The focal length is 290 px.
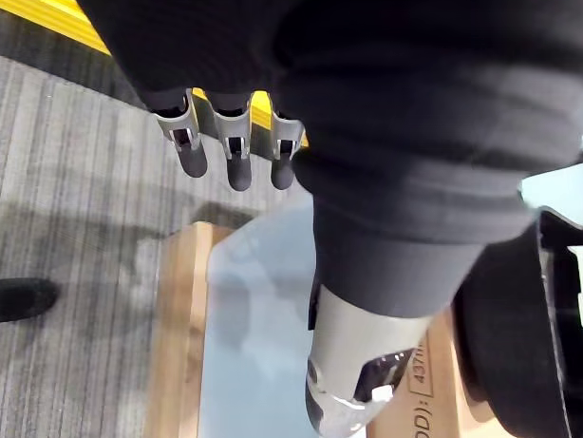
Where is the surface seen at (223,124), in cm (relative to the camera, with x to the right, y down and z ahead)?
(-3.7, -5.0, 15.6)

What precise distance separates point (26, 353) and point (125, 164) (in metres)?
0.352

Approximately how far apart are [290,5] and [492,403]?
22.8 centimetres

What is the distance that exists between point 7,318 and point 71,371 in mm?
125

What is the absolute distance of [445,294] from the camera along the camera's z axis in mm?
81

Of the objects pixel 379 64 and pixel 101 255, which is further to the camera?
pixel 101 255

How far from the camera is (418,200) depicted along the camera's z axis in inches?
2.47

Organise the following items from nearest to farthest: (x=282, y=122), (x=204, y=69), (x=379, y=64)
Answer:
(x=379, y=64)
(x=204, y=69)
(x=282, y=122)

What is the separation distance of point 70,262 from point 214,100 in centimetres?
52.2

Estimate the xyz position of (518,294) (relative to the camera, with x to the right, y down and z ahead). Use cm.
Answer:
(13.0, 4.3, 16.1)

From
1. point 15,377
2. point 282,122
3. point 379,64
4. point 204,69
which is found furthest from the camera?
point 15,377

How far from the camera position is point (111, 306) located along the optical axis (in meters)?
0.518

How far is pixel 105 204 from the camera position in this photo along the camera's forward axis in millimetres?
544

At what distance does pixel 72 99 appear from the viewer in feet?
1.790

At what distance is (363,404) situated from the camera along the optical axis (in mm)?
101

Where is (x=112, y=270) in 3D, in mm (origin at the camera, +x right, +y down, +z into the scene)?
(-328, 94, 530)

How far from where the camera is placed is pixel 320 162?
0.243 ft

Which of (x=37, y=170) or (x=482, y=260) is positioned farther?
(x=37, y=170)

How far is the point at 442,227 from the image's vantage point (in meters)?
0.066

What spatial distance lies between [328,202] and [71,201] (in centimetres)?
59.2

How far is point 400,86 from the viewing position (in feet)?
0.176

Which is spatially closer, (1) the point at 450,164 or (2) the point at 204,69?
(1) the point at 450,164

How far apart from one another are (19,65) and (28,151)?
158mm
